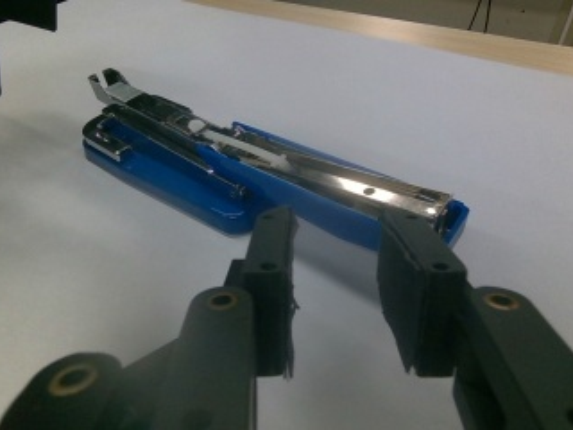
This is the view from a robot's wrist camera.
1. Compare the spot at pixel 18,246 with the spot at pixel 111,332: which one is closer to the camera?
spot at pixel 111,332
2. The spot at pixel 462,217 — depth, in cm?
11.2
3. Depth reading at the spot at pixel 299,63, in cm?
29.5
